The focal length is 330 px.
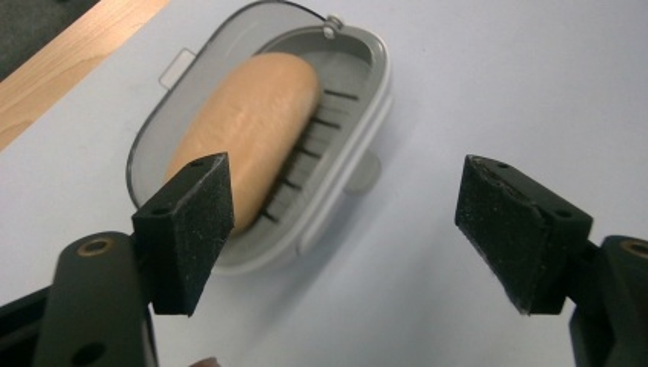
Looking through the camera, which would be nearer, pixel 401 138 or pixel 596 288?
pixel 596 288

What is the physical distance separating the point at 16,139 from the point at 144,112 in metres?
0.080

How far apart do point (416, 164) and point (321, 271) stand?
82mm

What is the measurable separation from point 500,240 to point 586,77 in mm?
184

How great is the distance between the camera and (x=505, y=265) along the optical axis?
0.085m

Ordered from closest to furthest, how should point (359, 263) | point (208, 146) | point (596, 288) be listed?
1. point (596, 288)
2. point (208, 146)
3. point (359, 263)

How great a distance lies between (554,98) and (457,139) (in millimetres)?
67

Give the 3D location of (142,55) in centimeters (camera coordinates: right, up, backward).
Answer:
(-11.6, 8.2, -21.3)

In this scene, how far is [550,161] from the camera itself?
0.626ft

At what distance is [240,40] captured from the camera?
207 millimetres

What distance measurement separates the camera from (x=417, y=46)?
21.2 centimetres

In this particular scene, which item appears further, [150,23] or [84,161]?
[150,23]

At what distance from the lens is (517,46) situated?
0.208m

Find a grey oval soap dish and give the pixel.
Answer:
[367,98]

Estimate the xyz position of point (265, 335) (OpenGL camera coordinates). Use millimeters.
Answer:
(-30, -79, -171)

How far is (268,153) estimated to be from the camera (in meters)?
0.154

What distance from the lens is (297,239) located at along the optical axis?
0.475ft

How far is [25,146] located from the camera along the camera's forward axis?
0.200m

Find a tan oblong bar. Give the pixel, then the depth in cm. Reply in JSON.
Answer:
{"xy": [245, 130], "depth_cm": 15.5}
